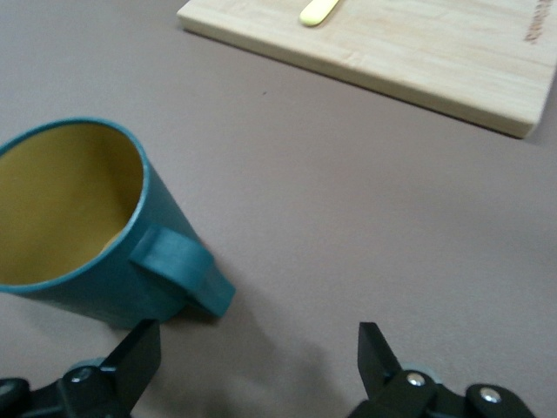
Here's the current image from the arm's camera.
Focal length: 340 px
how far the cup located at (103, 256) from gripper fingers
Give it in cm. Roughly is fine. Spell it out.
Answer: eight centimetres
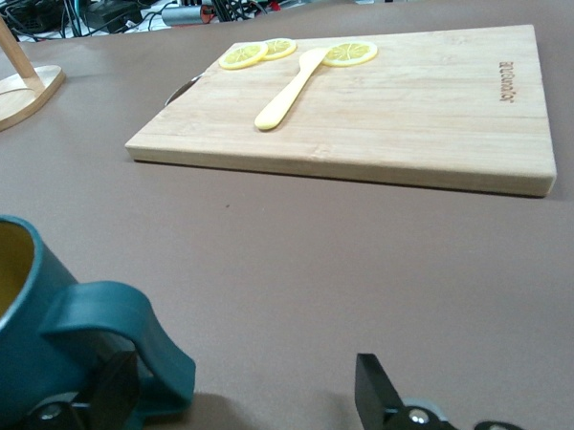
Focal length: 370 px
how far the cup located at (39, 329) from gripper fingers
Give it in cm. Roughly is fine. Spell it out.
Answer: nine centimetres
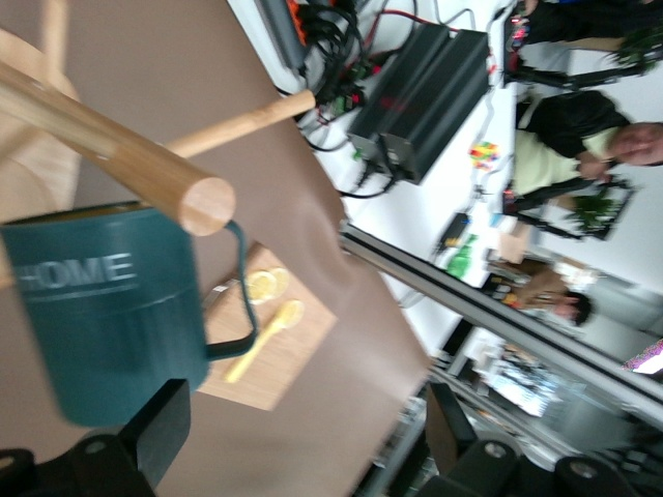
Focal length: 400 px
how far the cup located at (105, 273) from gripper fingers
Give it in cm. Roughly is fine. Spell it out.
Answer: ten centimetres
